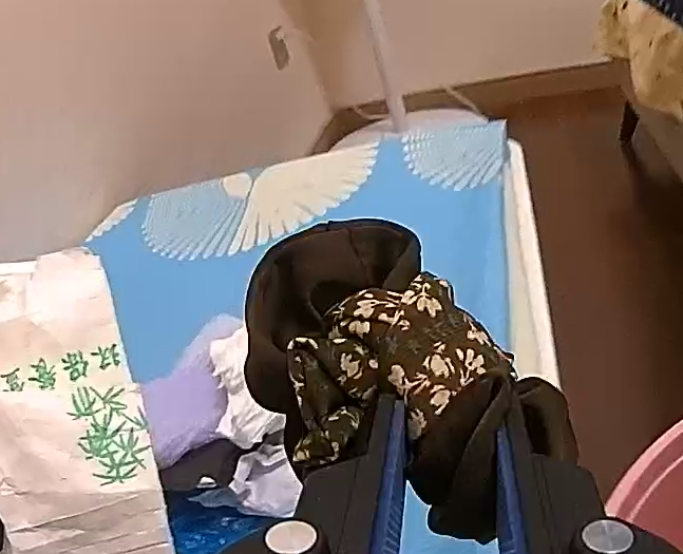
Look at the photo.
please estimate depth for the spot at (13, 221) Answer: 59.2 cm
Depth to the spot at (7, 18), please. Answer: 58.8 cm
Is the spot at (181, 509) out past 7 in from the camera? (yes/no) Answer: yes
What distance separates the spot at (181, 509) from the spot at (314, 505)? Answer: 23.0 cm
